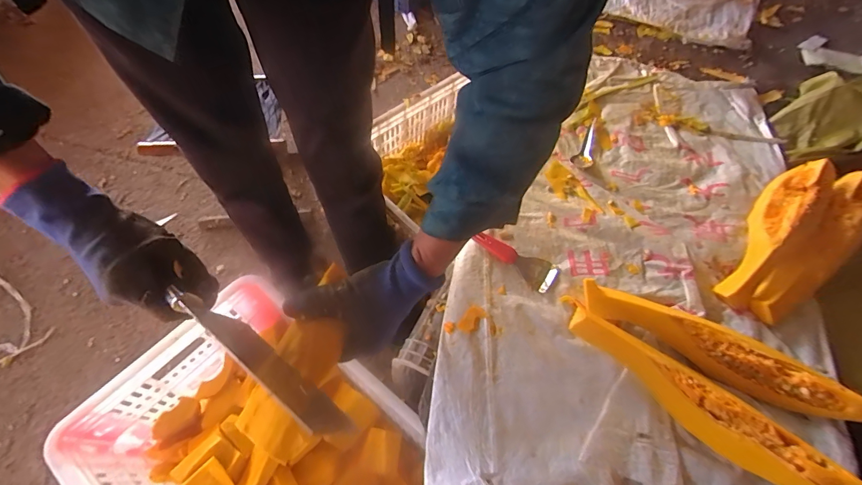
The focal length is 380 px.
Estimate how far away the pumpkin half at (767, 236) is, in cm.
63.0
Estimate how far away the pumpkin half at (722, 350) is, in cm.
54.1
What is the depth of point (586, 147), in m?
0.793
